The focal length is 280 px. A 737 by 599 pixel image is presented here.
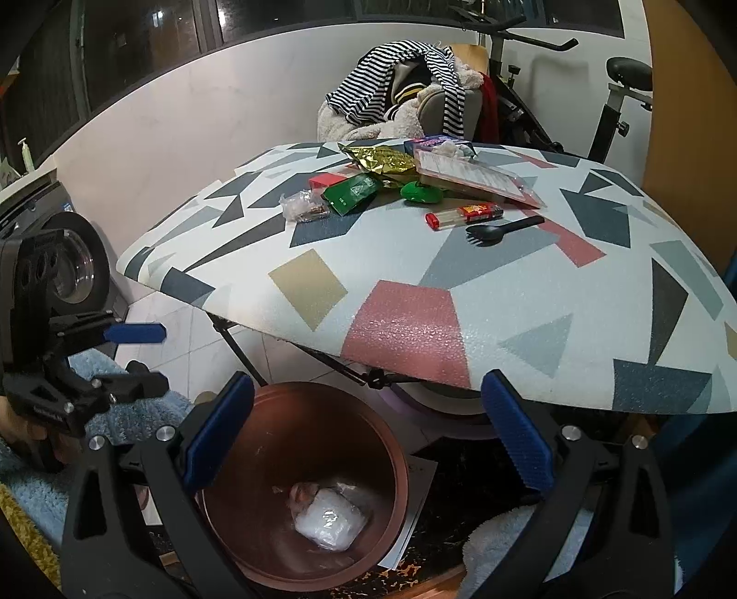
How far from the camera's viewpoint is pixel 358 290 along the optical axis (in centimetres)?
21.6

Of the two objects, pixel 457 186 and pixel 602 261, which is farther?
pixel 457 186

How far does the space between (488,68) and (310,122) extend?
0.80m

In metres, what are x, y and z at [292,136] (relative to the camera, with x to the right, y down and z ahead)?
(-0.348, -0.719, 1.106)

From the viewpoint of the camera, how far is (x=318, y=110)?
1073 mm

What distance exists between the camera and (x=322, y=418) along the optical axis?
37.5 cm

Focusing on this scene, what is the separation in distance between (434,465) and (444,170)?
502 millimetres

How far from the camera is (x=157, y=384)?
0.426 feet

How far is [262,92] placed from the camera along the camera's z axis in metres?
0.93

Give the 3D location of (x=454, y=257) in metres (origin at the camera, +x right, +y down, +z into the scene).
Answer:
(0.071, -0.032, 0.229)

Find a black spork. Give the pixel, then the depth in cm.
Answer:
(501, 227), 24.8 cm

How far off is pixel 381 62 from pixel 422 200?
0.85 meters

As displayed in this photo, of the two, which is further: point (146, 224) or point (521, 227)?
point (146, 224)

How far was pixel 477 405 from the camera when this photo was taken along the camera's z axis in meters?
0.41

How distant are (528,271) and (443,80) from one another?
2.644ft

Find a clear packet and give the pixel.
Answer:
[330,520]

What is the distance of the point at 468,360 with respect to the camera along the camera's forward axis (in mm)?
160

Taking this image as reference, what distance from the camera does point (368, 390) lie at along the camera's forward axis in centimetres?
67.2

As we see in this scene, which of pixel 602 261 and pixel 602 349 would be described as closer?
pixel 602 349
